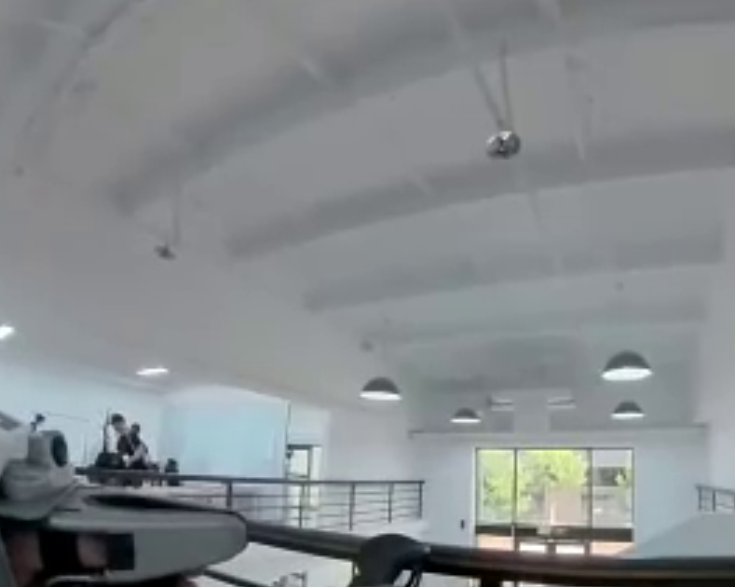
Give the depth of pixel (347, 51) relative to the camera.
Estimated at 2691 mm.

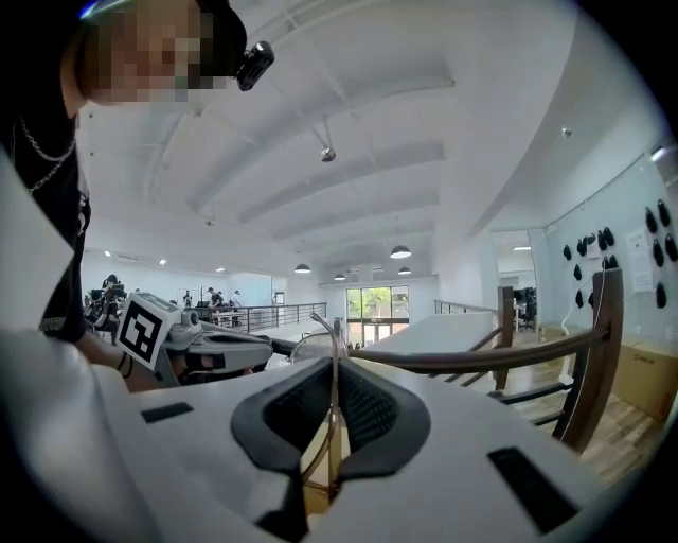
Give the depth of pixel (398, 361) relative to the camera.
Estimated at 557 mm.

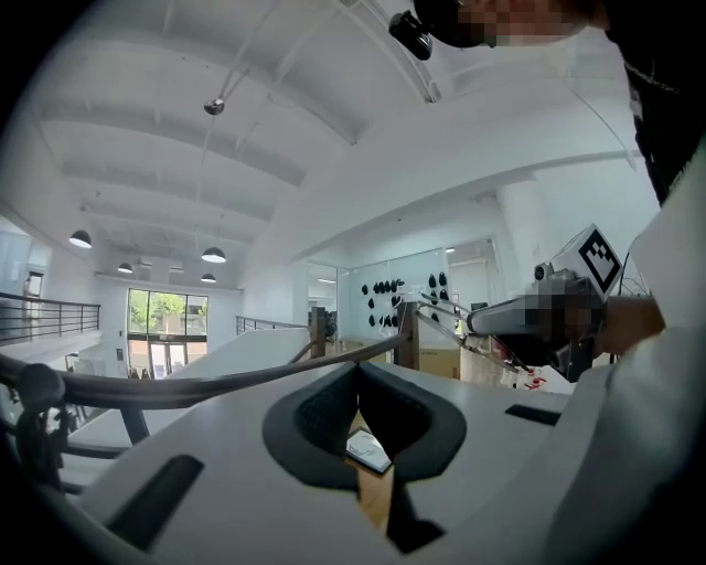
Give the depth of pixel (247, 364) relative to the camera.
Estimated at 1554 mm.

